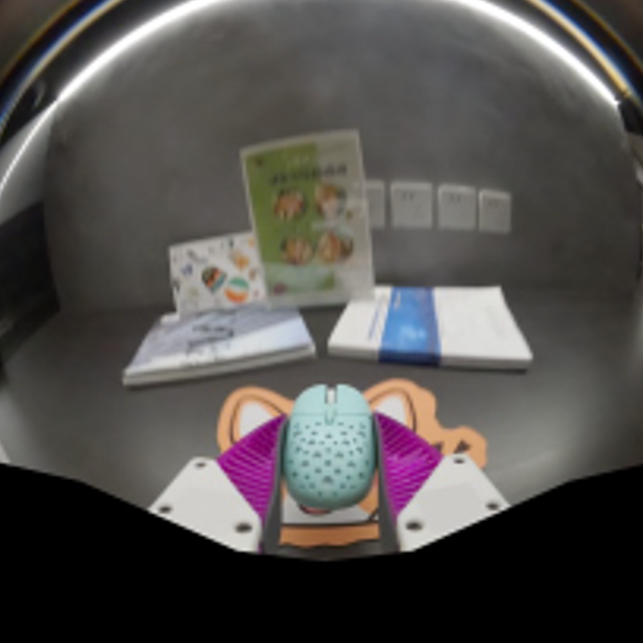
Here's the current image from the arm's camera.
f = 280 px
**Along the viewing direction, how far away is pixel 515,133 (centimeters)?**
~39.1 centimeters

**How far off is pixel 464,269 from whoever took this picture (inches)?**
~21.7 inches

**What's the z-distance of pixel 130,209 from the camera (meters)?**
~0.530 meters

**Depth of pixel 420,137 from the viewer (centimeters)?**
~43.6 centimeters

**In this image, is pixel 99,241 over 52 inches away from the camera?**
No

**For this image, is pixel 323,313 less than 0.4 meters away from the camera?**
No

